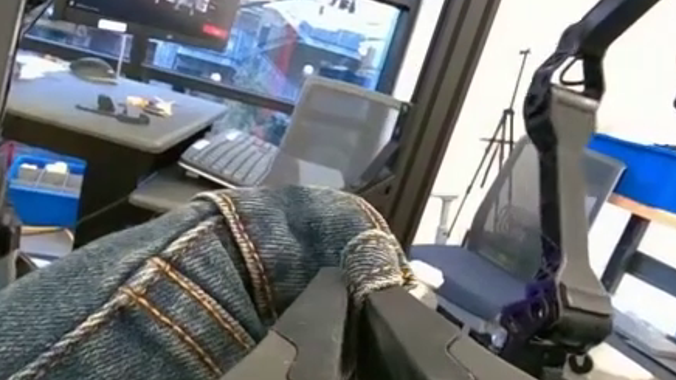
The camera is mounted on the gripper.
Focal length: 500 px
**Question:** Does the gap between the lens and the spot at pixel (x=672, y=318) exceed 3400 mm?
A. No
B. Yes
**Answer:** A

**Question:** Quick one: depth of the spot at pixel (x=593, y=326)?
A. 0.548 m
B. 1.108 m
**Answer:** A

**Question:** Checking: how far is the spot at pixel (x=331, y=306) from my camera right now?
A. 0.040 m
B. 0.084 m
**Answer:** B

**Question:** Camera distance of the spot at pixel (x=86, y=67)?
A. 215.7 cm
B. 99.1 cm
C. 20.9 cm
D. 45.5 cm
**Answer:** B

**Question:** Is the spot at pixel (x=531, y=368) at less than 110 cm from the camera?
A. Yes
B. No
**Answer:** A

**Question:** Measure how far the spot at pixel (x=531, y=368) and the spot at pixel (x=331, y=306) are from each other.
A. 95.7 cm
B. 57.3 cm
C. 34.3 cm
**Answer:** B

